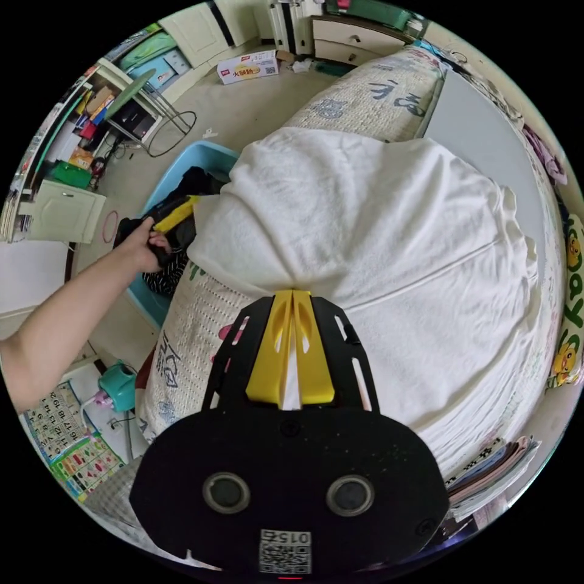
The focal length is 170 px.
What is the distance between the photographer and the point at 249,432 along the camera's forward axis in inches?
1.68

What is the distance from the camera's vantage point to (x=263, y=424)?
4.5 centimetres

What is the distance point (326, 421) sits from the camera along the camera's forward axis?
0.05 meters

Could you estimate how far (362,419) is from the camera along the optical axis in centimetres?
4.6

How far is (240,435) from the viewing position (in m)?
0.04

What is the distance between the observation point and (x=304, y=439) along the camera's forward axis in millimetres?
41

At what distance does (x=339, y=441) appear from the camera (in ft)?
0.13

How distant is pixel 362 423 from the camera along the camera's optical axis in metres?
0.04

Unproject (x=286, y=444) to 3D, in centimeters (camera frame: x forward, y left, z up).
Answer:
(4.0, 0.2, -4.4)

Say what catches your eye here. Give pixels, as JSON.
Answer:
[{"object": "white long sleeve", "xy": [377, 244]}, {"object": "bed", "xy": [370, 103]}]
